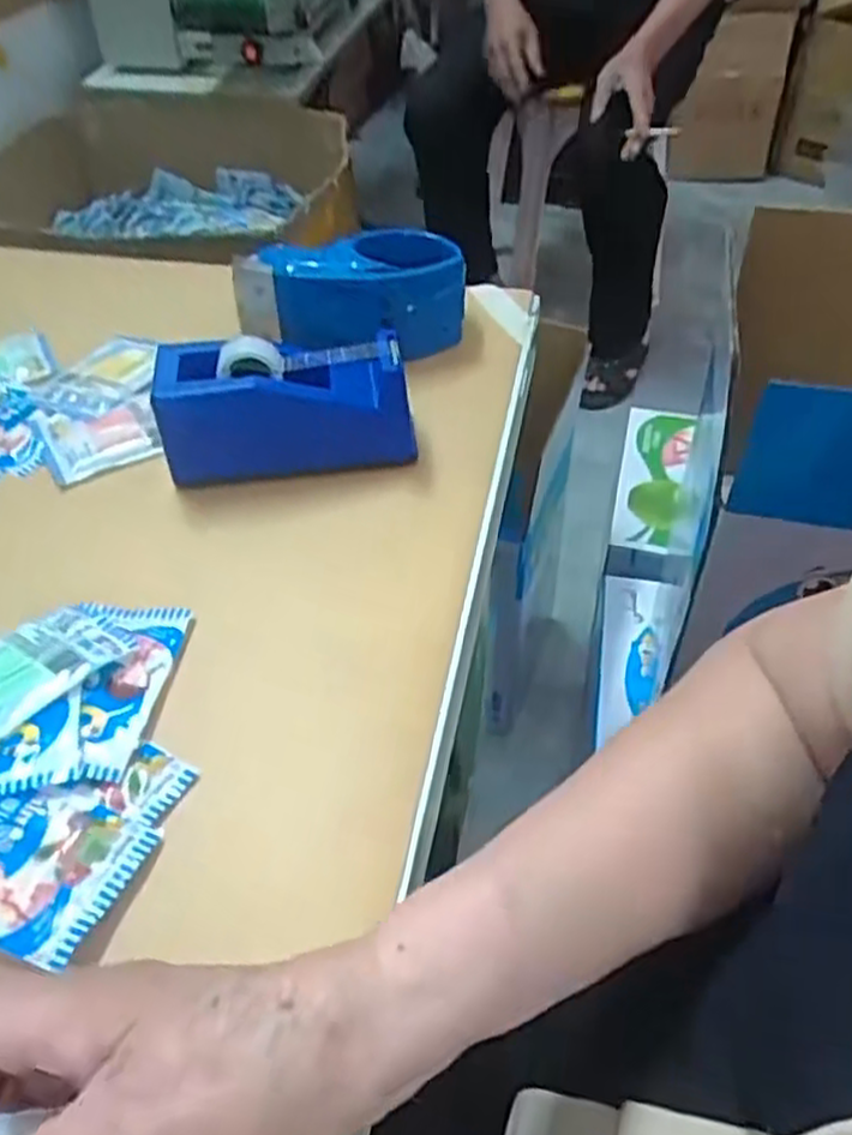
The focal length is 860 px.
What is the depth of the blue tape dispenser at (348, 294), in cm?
61.0
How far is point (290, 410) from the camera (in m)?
0.49
